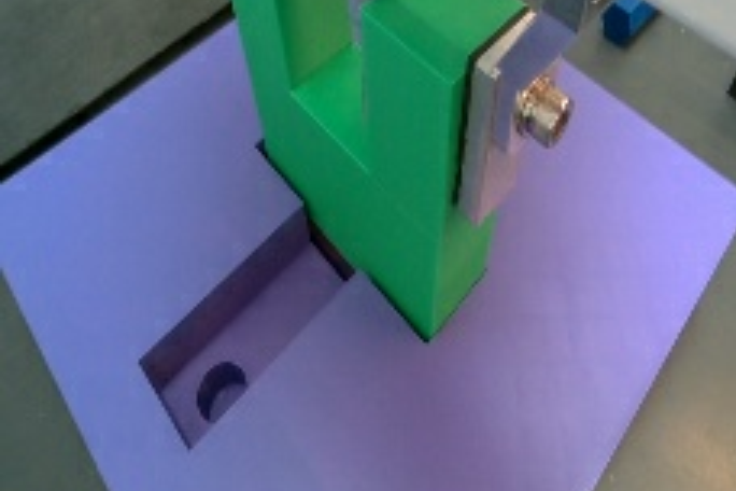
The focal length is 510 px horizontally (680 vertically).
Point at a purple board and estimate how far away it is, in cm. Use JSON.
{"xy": [376, 489], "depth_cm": 15.7}
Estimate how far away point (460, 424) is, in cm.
16.6
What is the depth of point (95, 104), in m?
0.308
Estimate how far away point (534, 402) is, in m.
0.169
